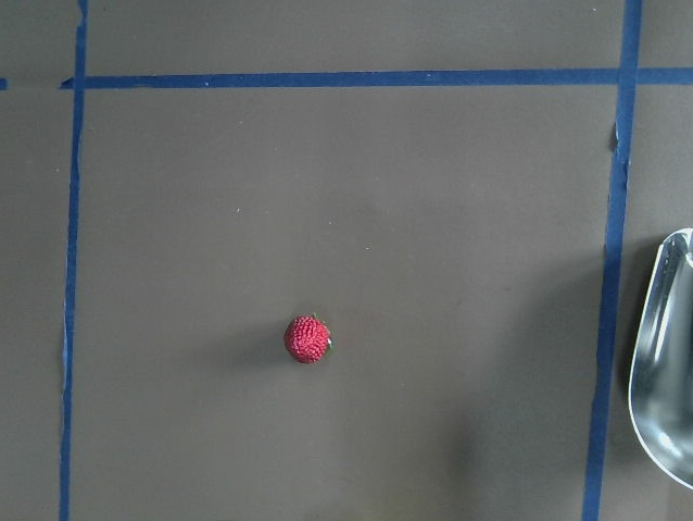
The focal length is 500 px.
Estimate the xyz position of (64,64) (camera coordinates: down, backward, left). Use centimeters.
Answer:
(-15.8, -40.3, 22.7)

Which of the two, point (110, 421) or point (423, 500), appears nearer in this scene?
point (423, 500)

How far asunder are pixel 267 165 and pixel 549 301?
0.707ft

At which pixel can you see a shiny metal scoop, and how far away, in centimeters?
(666, 358), 29.0 centimeters

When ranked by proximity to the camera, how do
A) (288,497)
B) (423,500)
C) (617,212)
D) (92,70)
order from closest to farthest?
1. (617,212)
2. (423,500)
3. (288,497)
4. (92,70)

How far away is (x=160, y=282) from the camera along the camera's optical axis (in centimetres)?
39.1

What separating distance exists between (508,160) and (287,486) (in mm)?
280

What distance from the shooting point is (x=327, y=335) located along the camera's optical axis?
349 mm

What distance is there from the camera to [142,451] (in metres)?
0.400

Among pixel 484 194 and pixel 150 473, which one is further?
pixel 150 473

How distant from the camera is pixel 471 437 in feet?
1.115

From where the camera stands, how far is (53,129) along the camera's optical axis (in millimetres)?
408

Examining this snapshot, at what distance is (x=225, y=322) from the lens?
379 mm

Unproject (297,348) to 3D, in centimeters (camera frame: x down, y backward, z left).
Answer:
(5.8, -33.2, 3.3)

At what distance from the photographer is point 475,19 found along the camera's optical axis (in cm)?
32.9

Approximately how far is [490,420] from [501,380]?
0.028 metres

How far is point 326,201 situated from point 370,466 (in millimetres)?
190

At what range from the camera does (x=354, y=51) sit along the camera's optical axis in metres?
0.348
